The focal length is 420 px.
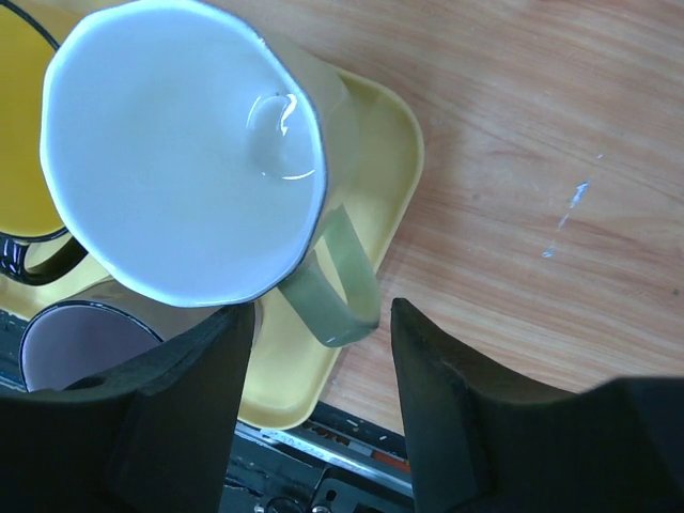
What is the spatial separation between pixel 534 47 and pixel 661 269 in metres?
0.124

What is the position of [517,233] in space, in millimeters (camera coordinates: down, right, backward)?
(-10, 91, -210)

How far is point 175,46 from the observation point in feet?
0.357

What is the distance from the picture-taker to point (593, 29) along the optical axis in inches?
6.87

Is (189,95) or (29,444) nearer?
(29,444)

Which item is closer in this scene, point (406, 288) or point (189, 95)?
point (189, 95)

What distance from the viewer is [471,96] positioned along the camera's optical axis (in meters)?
0.193

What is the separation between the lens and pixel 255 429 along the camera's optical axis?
29.2 cm

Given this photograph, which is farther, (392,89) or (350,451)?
(350,451)

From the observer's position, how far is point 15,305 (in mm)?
285

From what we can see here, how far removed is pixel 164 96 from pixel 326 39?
0.341ft

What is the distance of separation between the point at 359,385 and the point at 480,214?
0.128m

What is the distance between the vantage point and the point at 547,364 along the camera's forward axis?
0.231 meters

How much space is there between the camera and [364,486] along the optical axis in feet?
0.943

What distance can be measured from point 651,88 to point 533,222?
7.4cm

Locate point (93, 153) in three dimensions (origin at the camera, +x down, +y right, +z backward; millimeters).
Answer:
(-29, -72, -120)

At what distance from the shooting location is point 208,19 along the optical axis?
9.9 centimetres

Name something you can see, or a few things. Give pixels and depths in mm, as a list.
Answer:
- tray (379, 139): 204 mm
